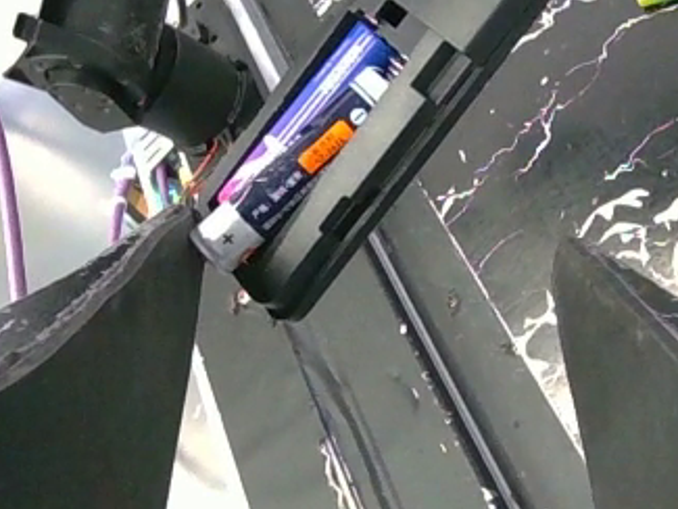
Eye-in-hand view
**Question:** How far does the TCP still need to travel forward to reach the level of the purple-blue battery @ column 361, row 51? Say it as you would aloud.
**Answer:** One inch.

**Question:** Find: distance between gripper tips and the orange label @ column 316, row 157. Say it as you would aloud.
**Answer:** One inch.

